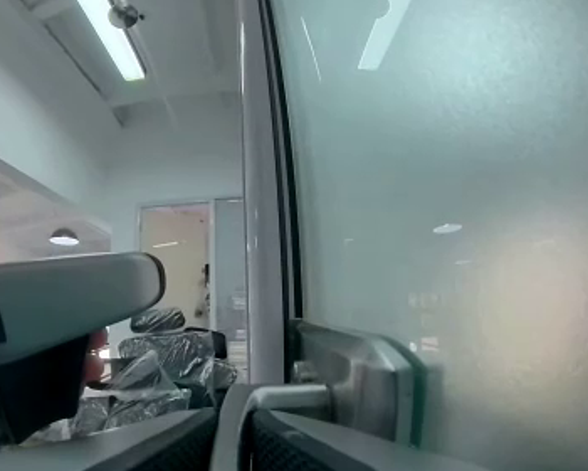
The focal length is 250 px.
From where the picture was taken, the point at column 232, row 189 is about 11.1 ft away.
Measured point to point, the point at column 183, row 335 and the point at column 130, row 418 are 2.6 ft apart.
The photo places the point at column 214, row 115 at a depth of 11.5 ft.
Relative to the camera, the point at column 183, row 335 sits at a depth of 4.9 ft.
